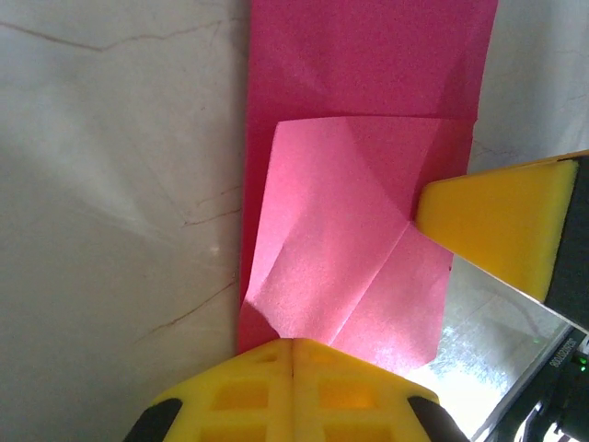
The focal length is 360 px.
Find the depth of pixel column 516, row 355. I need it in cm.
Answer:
22.7 cm
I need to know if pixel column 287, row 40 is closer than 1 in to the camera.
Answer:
no
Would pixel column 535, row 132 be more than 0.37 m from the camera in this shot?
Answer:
no
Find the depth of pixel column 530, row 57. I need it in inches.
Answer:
5.6 in
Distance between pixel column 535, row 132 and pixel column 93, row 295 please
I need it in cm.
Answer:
18.4 cm
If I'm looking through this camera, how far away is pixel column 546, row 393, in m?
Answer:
0.273 m
